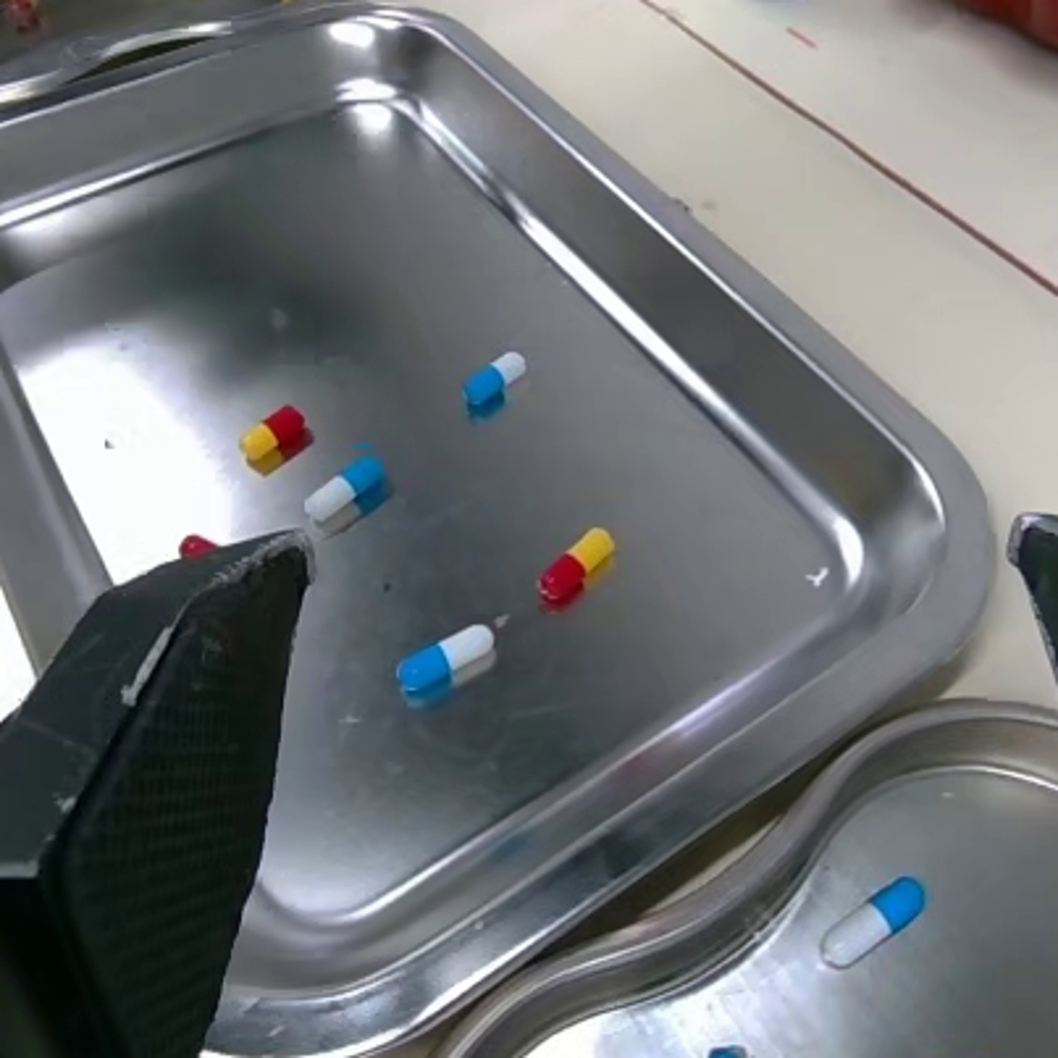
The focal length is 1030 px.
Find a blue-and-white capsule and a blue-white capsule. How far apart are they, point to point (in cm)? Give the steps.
Blue-and-white capsule: at (896, 904), depth ≈ 19.4 cm
Blue-white capsule: at (423, 673), depth ≈ 22.7 cm
Offset in the image plane ≈ 10.2 cm
Depth offset = 22.7 − 19.4 = 3.3 cm
Distance = √(offset in the image plane² + depth offset²) = √(10.2² + 3.3²) = 10.7 cm
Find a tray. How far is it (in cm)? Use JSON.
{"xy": [324, 213], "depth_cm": 33.2}
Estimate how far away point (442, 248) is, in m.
0.321
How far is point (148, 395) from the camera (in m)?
0.283
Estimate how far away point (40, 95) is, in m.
0.332
